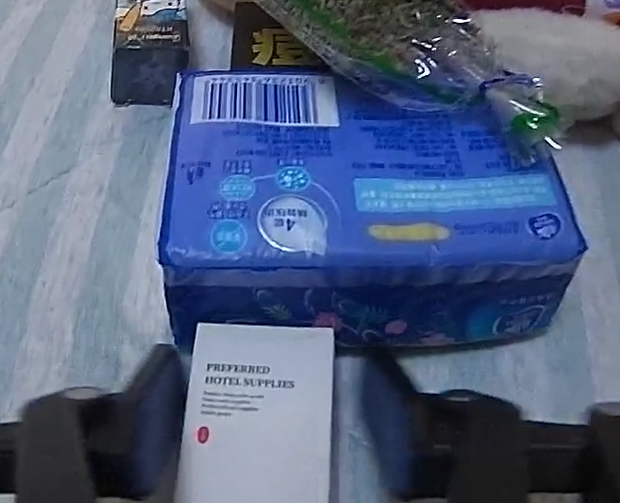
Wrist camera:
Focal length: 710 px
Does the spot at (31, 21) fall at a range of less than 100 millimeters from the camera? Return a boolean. false
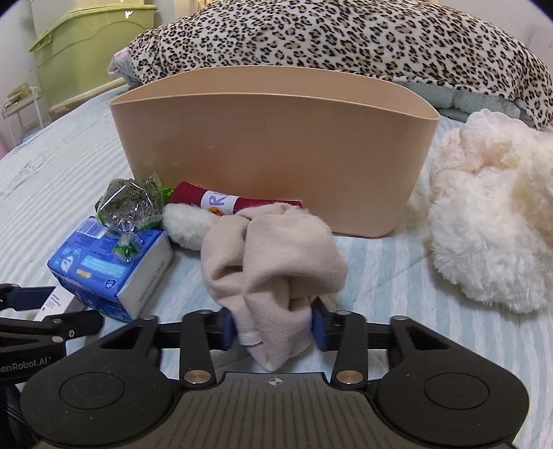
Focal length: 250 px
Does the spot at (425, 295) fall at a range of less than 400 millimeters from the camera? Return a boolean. true
